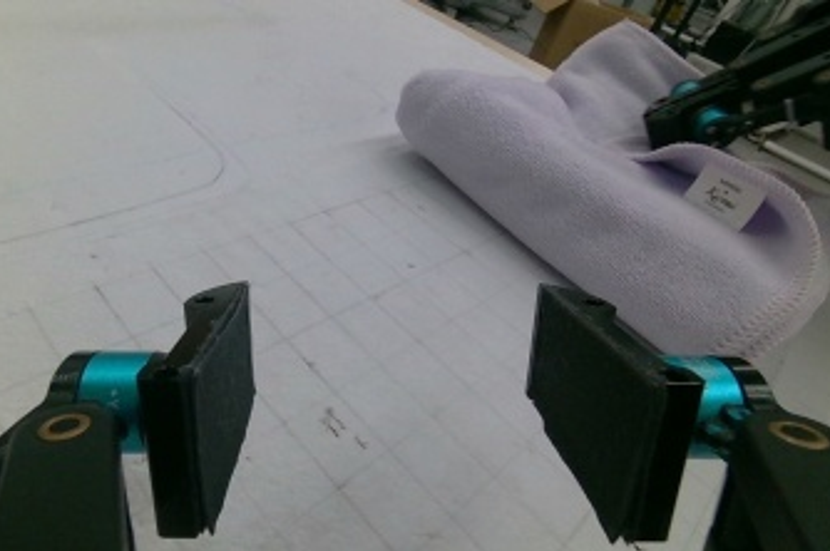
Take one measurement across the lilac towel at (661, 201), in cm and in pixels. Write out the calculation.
Physical size ≈ 16.0 cm
Opposite edges: (516, 77), (801, 321)
Apparent size = √((801 − 516)² + (321 − 77)²) = 375 px
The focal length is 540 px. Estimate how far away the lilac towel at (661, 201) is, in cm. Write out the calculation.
Distance = focal length × physical size / apparent size = 540 × 16.0 / 375 = 23.0 cm
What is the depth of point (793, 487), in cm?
5.4
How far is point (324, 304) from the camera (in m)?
0.188
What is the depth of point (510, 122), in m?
0.237
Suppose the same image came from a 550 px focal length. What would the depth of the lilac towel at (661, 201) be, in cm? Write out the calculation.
Distance = focal length × physical size / apparent size = 550 × 16.0 / 375 = 23.5 cm
